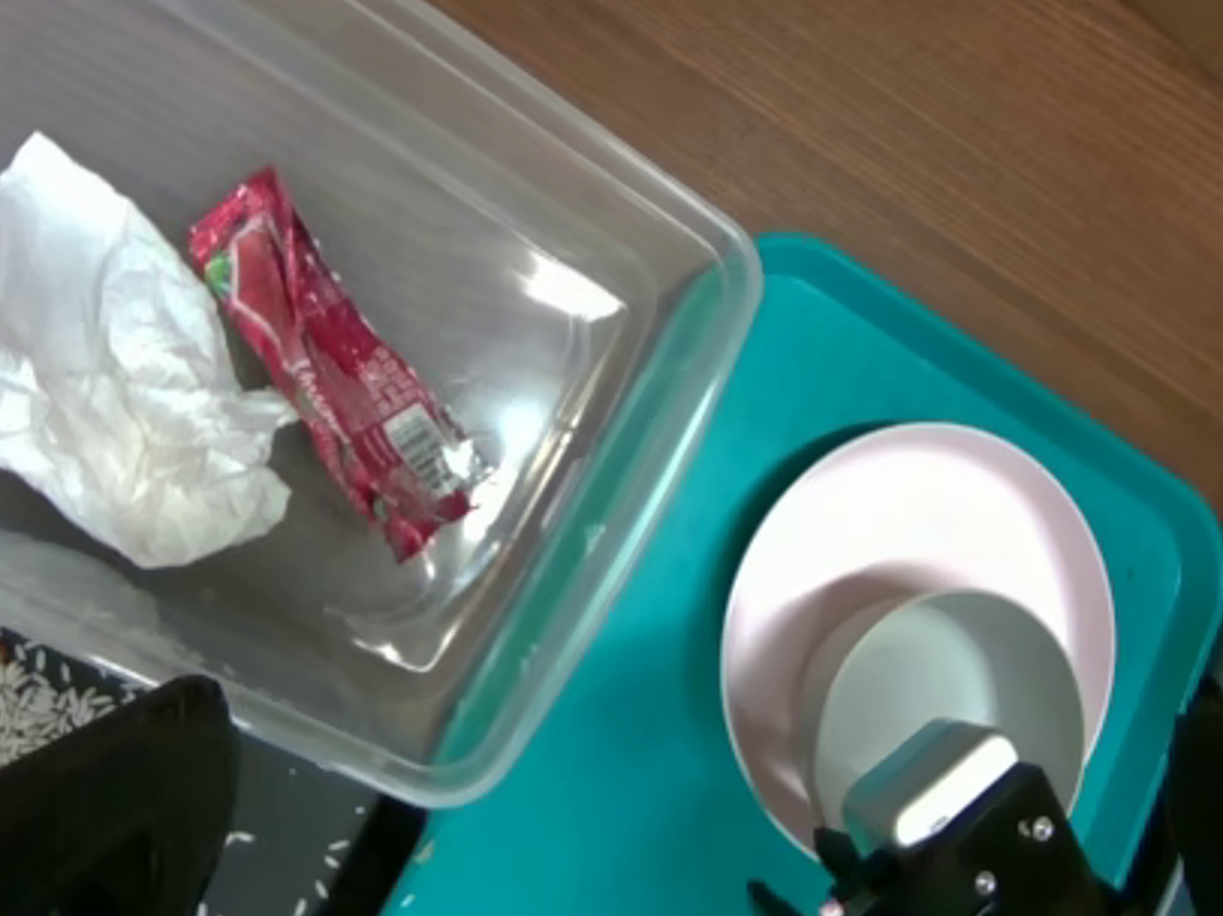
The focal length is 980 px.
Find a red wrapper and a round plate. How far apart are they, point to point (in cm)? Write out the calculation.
Red wrapper: pixel (393, 444), depth ≈ 32.1 cm
Round plate: pixel (923, 513), depth ≈ 41.9 cm
Offset in the image plane ≈ 19.9 cm
Depth offset = 41.9 - 32.1 = 9.8 cm
Distance = √(offset in the image plane² + depth offset²) = √(19.9² + 9.8²) = 22.2 cm
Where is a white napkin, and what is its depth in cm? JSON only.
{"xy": [58, 366], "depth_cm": 28.5}
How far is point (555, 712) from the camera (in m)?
0.368
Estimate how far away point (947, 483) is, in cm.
41.9
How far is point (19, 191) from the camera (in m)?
0.301
